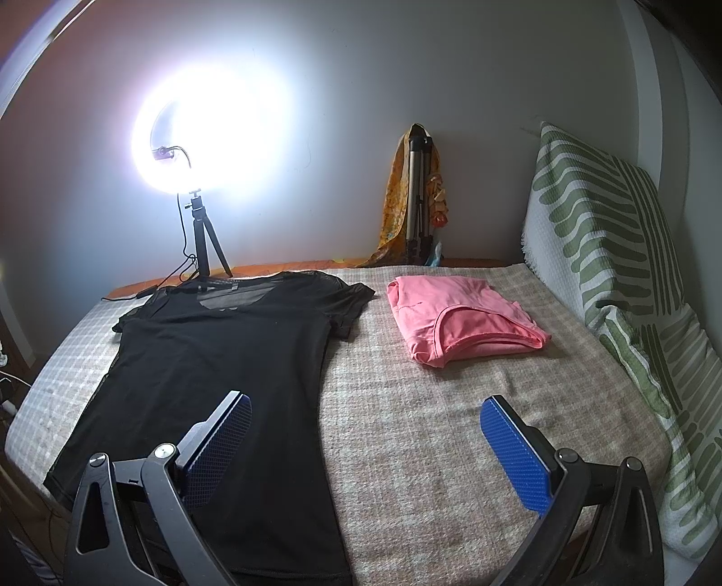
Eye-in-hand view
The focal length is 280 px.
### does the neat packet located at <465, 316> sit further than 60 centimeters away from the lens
no

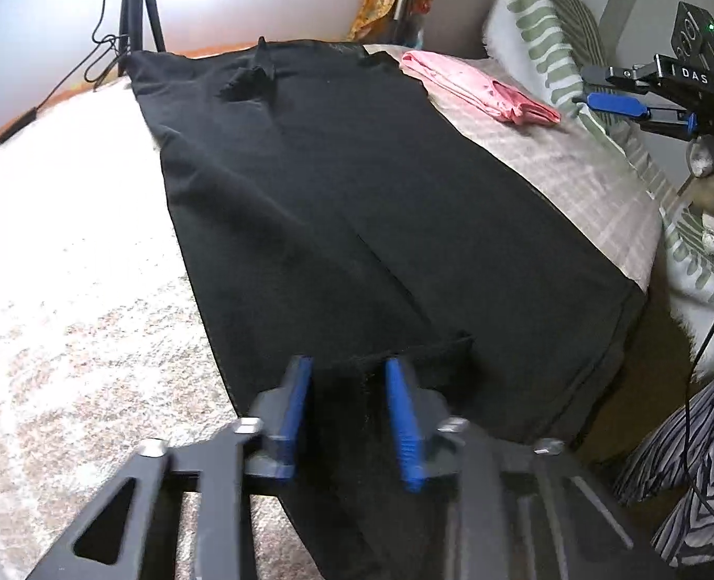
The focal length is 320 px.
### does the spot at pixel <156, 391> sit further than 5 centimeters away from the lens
yes

